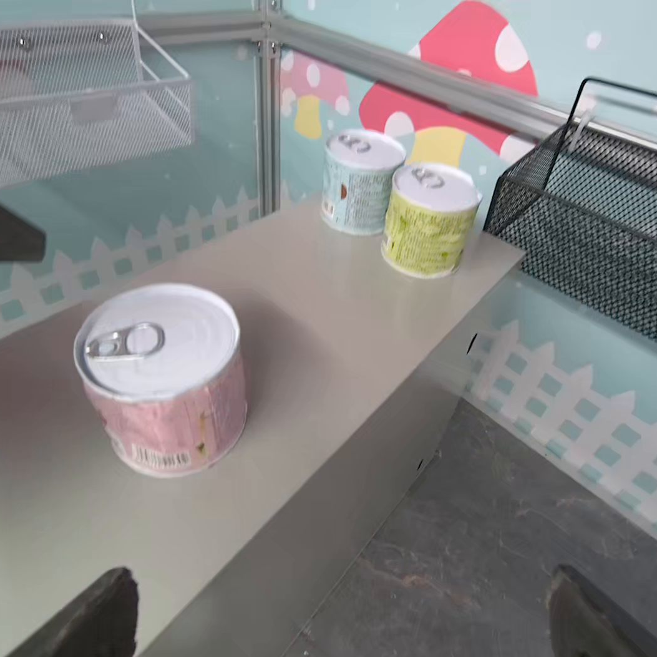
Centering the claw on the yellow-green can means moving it 8 cm to the right and 4 cm up.
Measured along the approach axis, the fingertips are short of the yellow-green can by 29 cm.
